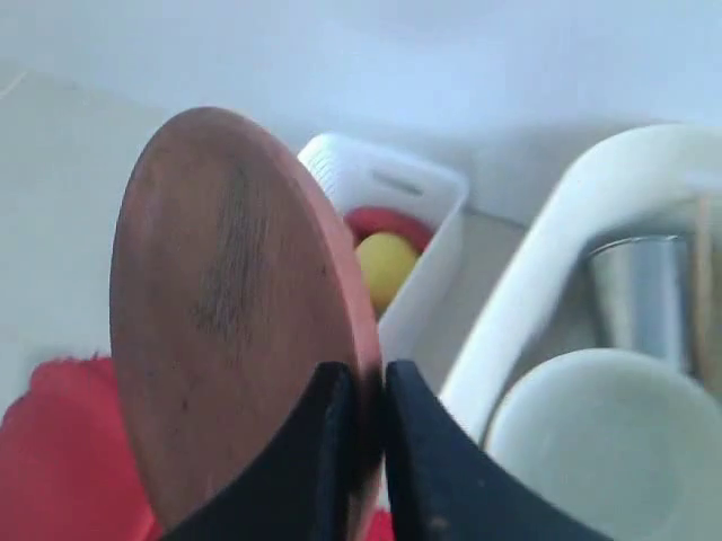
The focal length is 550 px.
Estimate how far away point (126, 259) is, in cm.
19.5
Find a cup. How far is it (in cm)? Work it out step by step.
Location: (640, 273)
Opposite edges: (639, 237), (640, 352)
Apparent span = √((640 - 639)² + (352 - 237)²) = 115 px
Actual span ≈ 7.1 cm
Distance from the camera = focal length · actual span / apparent span = 550 · 7.1 / 115 = 34.0 cm
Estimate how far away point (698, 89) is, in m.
0.279
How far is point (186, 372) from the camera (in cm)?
17.2
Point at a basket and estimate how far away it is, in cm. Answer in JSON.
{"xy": [359, 174], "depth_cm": 47.3}
